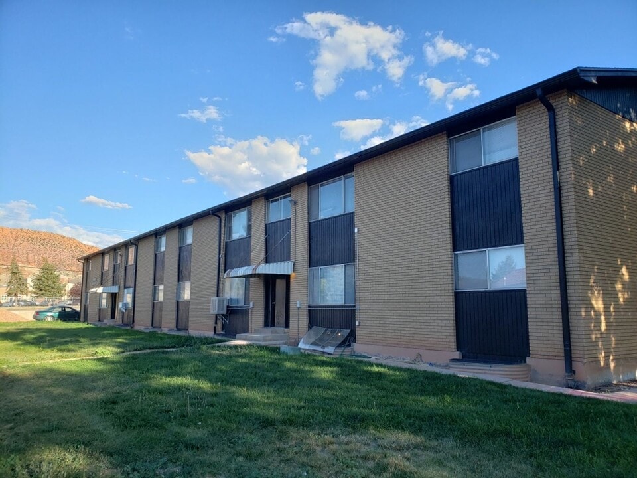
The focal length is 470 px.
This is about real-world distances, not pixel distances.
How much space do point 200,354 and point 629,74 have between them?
1238cm

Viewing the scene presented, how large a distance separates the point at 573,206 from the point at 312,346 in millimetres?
8356

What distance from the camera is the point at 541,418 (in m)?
6.05

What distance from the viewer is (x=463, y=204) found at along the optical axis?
11.3 metres

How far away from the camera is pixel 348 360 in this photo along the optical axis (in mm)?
11594

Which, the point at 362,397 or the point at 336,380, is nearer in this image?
the point at 362,397

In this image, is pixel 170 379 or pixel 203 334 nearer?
pixel 170 379

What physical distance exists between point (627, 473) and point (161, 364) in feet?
30.2

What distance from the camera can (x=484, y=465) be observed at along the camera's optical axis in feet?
14.7

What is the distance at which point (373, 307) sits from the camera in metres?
13.3

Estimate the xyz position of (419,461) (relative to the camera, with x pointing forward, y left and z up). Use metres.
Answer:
(4.57, -0.98, -2.15)

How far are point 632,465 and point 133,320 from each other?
28915 millimetres

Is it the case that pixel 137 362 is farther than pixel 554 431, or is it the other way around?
pixel 137 362

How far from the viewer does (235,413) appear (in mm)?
6348

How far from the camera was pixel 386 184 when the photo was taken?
1332 cm

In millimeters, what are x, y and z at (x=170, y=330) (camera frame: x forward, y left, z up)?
(24141, 7541, -4694)

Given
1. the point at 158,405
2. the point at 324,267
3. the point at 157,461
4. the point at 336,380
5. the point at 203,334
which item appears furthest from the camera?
the point at 203,334

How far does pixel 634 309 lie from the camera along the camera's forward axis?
33.6ft

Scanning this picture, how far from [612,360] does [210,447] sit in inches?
321

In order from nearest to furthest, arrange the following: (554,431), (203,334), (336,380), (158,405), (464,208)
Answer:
(554,431), (158,405), (336,380), (464,208), (203,334)

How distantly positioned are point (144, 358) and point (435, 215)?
27.0 feet

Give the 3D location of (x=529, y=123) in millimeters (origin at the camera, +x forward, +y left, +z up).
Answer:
(10031, -4471, 2457)

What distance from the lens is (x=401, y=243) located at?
12.6 meters
